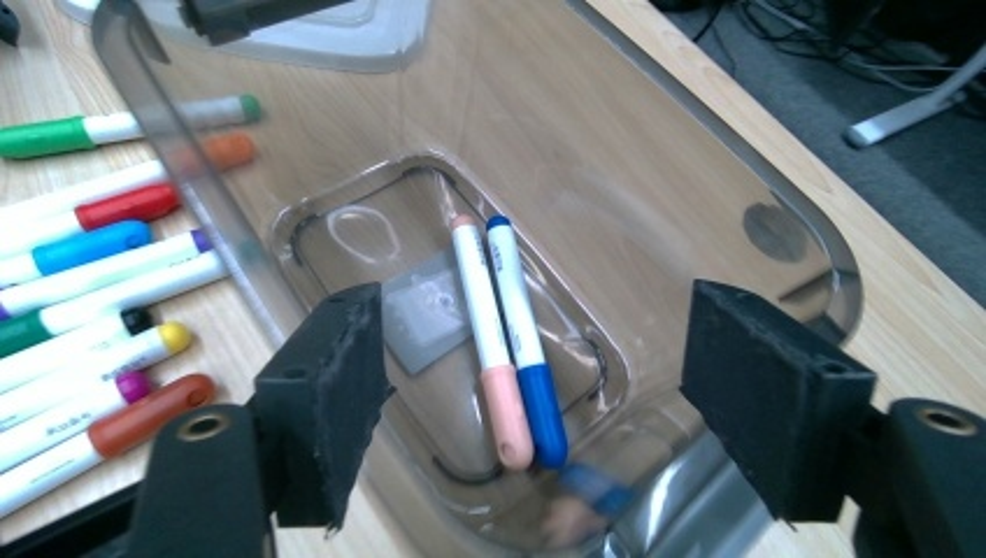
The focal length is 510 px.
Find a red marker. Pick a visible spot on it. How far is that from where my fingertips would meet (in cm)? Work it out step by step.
Where the fingertips would meet: at (532, 308), depth ~ 11.2 cm
Red marker: at (122, 431), depth ~ 20.8 cm
Forward = object depth - fingertip depth = 20.8 - 11.2 = 9.6 cm
Right of the fingertips ~ -16.2 cm
Down from the fingertips ~ 5.7 cm
Distance = sqrt(forward**2 + right**2 + down**2) = sqrt(9.6**2 + (-16.2)**2 + 5.7**2) = 19.7 cm
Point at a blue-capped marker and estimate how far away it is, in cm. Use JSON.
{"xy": [94, 245], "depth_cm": 24.2}
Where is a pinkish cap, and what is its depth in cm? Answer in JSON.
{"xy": [136, 389], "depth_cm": 21.8}
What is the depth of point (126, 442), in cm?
20.8
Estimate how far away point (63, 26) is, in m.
0.324
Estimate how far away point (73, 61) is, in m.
0.312
